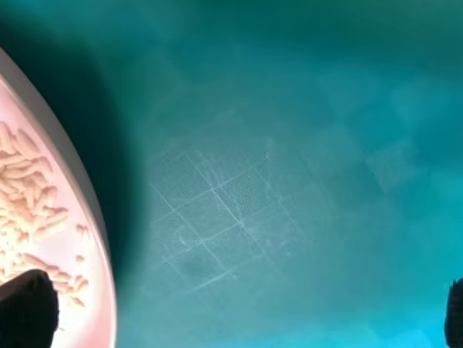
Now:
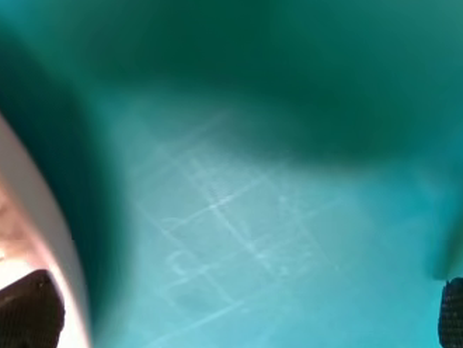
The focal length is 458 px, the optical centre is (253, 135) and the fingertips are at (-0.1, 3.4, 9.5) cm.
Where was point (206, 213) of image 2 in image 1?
[207, 195]
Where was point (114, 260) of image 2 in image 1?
[132, 231]
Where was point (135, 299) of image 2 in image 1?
[147, 265]
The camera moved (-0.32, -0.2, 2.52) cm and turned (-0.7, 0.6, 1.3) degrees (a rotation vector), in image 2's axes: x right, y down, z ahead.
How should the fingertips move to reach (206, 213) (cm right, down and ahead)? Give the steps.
Same point in image 1: (207, 195)
Lens distortion: small
Corrected for the turn = (207, 195) rotated by (0.7, -0.6, -1.3) degrees = (204, 190)
Parallax in y = 190 - 213 = -23 px
Pixels from centre = 190 - 135 = 55 px
Depth = (focal length * move down - pixels from centre * move ahead) / parallax = (458 * (-0.2) - 55 * 2.52) / (-23) = (-91.6 - 138.6) / (-23) = -230.2 / (-23) = 10.0 cm
Right of the camera = (x - centre x) * depth / focal length = (206 - 253) * 10.0 / 458 = -1.0 cm
Down from the camera = (y - centre y) * depth / focal length = (213 - 135) * 10.0 / 458 = 1.7 cm
From the fingertips = (right, down, depth) - fingertips = (-1.0, 1.7, 10.0) - (-0.1, 3.4, 9.5) = (-0.9, -1.7, 0.5) cm
If I closed now, would that point be between the fingertips? maybe
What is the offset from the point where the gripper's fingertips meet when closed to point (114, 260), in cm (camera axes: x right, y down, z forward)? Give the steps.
Same point in image 1: (132, 231)
Lens distortion: small
Corrected for the turn = (132, 231) rotated by (0.7, -0.6, -1.3) degrees = (129, 228)
Parallax in y = 228 - 260 = -32 px
Pixels from centre = 228 - 135 = 93 px
Depth = (focal length * move down - pixels from centre * move ahead) / parallax = (458 * (-0.2) - 93 * 2.52) / (-32) = (-91.6 - 234.36) / (-32) = -325.96 / (-32) = 10.2 cm
Right of the camera = (x - centre x) * depth / focal length = (114 - 253) * 10.2 / 458 = -3.1 cm
Down from the camera = (y - centre y) * depth / focal length = (260 - 135) * 10.2 / 458 = 2.8 cm
From the fingertips = (right, down, depth) - fingertips = (-3.1, 2.8, 10.2) - (-0.1, 3.4, 9.5) = (-3.0, -0.6, 0.7) cm
If I closed now, would that point be between the fingertips? maybe
